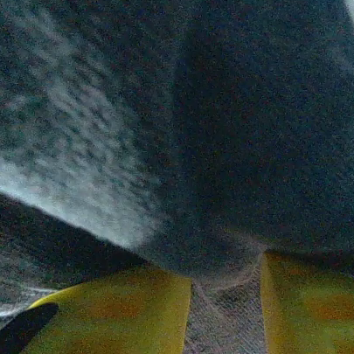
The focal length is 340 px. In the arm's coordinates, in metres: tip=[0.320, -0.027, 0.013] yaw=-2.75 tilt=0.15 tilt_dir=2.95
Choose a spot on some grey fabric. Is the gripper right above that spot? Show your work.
Grey fabric: at (290, 109)
Where the gripper would land: (224, 268)
Gap right in the image ≈ 0.012 m
Gap up in the image ≈ 0.051 m
Image right, in the arm's axes = (cos(yaw), sin(yaw)) = (cos(-2.75), sin(-2.75)) = (-0.924, -0.382)
Image up, in the arm's axes = (-sin(yaw), cos(yaw)) = (0.382, -0.924)
Move = gap right · image right + gap up · image up = 0.012 · (-0.924, -0.382) + 0.051 · (0.382, -0.924) = (0.008, -0.052) m
Target = tip + move = (0.320, -0.027) + (0.008, -0.052) = (0.328, -0.079) m
Length of the move = √(0.008² + (-0.052)²) = 0.053 m
Lined up (within 0.02 m)? 0.053 ≥ 0.02, so no
